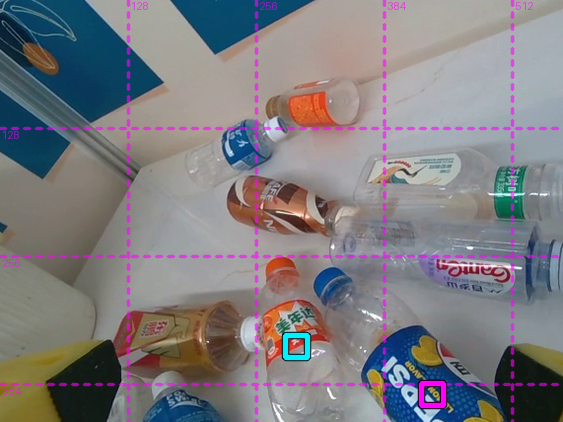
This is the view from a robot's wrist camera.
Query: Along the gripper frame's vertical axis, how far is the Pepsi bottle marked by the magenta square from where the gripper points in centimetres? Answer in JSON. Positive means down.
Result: {"down_cm": 10.8}
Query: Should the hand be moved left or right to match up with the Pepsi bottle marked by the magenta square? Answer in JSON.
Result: {"result": "right"}
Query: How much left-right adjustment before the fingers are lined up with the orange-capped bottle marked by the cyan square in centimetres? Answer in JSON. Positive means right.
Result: {"right_cm": -0.7}
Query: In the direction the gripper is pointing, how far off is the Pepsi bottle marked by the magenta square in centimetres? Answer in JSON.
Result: {"result_cm": 7.9}
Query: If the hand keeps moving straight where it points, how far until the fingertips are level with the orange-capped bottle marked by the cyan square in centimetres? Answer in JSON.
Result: {"result_cm": 14.5}
